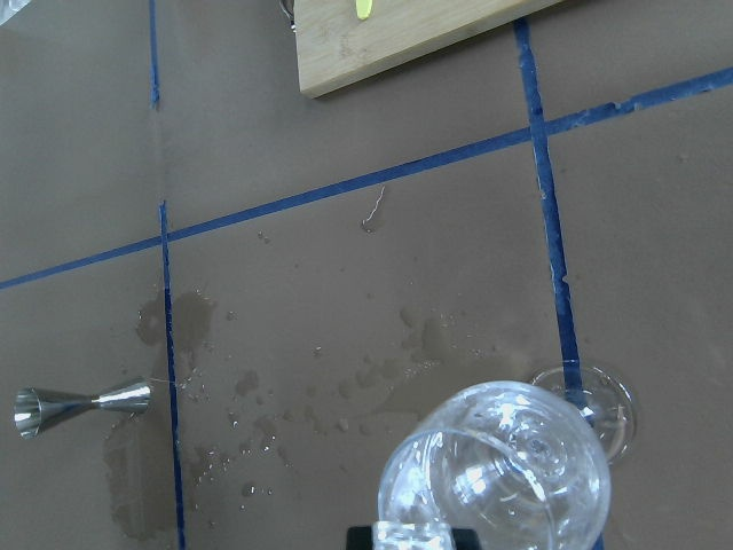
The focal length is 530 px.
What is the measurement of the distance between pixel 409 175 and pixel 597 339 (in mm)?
182

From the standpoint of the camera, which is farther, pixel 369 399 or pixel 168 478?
pixel 168 478

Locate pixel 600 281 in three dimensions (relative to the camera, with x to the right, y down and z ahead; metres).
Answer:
(0.148, 0.005, 0.337)

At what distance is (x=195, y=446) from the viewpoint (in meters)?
0.530

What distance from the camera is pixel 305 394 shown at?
1.506ft

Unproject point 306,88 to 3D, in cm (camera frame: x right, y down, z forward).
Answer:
(-5.3, -15.8, 45.3)

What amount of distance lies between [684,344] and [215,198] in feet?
1.381

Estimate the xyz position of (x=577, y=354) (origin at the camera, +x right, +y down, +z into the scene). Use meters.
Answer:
(0.136, 0.053, 0.342)

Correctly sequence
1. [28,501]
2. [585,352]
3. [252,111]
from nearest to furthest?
[585,352], [252,111], [28,501]

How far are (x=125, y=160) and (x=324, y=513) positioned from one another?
449mm

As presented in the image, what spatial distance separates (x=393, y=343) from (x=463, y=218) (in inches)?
4.36

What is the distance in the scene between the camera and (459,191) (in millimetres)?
392

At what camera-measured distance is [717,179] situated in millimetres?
306

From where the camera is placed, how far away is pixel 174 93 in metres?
0.575

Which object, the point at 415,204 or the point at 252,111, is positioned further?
the point at 252,111

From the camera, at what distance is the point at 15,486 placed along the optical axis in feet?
2.355

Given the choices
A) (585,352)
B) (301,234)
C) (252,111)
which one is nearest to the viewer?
(585,352)

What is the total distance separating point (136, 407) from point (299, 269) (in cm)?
26.0

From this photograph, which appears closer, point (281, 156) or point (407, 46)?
point (407, 46)

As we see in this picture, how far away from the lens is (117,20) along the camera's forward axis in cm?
64.0

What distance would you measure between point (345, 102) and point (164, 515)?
452 mm

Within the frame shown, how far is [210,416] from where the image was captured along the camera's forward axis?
521 mm

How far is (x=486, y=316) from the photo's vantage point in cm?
37.7
